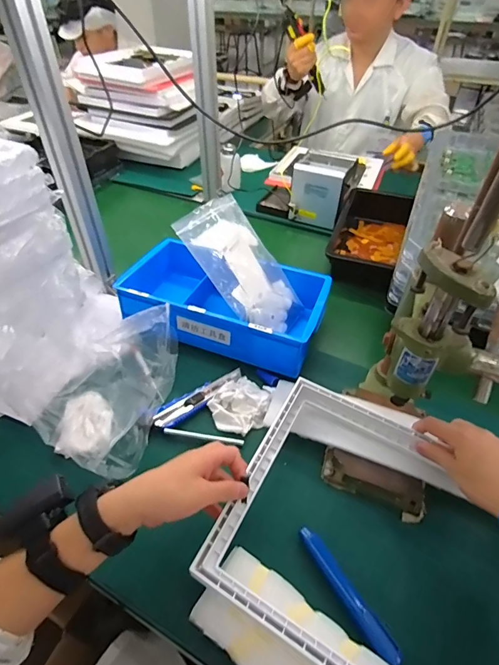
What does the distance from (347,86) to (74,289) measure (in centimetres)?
115.1

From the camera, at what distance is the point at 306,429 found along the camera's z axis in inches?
21.28

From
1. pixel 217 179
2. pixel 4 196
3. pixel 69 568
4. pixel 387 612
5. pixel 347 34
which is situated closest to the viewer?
pixel 69 568

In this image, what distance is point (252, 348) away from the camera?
2.075 feet

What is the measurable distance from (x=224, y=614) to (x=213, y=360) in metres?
0.35

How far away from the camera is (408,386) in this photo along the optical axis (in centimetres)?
44.2

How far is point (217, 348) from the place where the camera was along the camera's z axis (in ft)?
2.15

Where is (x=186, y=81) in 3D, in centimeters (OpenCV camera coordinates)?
(-18.3, -72.6, 105.9)

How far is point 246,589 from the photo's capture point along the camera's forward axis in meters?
0.41

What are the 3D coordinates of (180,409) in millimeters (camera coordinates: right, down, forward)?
(-105, 114, 586)

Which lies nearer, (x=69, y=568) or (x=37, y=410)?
(x=69, y=568)

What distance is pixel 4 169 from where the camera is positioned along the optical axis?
49.5 cm

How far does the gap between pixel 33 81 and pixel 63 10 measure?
104.5 centimetres

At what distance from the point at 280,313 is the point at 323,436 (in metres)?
0.23

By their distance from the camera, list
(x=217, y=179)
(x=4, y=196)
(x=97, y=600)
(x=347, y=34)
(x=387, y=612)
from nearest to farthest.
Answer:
(x=387, y=612)
(x=4, y=196)
(x=97, y=600)
(x=217, y=179)
(x=347, y=34)

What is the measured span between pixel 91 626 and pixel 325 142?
144.8 cm

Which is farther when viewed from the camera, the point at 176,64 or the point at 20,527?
the point at 176,64

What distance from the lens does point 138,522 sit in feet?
1.26

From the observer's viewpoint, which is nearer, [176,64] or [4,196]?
[4,196]

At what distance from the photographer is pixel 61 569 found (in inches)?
14.87

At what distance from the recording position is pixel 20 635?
0.38 m

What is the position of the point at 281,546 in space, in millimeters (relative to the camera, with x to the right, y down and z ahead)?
(38, 259, 491)

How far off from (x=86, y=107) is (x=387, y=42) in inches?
37.37
